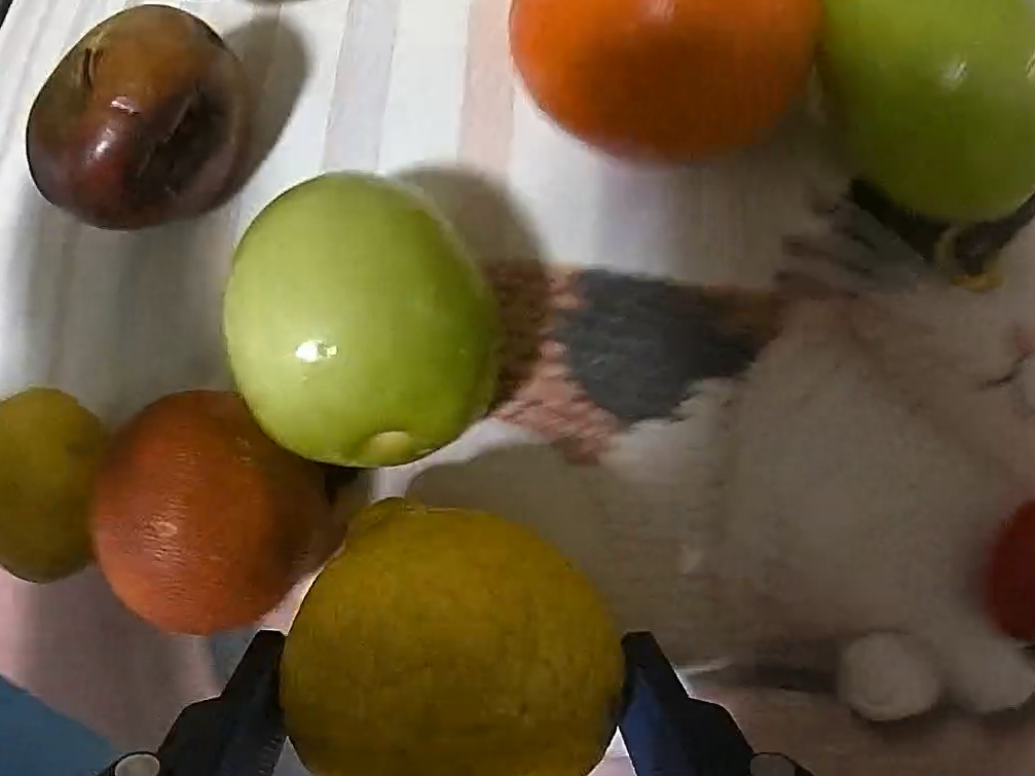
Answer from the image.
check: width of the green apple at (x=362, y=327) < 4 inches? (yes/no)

yes

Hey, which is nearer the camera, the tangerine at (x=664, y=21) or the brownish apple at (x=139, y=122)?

the tangerine

